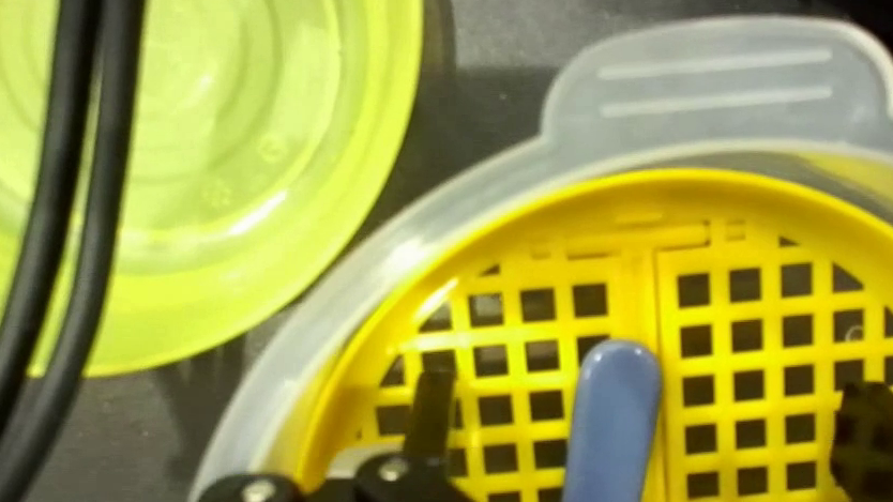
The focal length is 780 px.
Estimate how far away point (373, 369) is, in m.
0.15
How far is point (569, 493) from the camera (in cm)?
16.3
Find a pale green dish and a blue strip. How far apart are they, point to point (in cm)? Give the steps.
Pale green dish: pixel (378, 146), depth ≈ 13.6 cm
Blue strip: pixel (613, 456), depth ≈ 16.1 cm
Difference across the image ≈ 7.3 cm
Depth difference = 16.1 − 13.6 = 2.5 cm
Total distance = √(difference across the image² + depth difference²) = √(7.3² + 2.5²) = 7.7 cm
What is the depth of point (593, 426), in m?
0.16
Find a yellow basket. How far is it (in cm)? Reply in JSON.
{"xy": [679, 188], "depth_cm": 15.2}
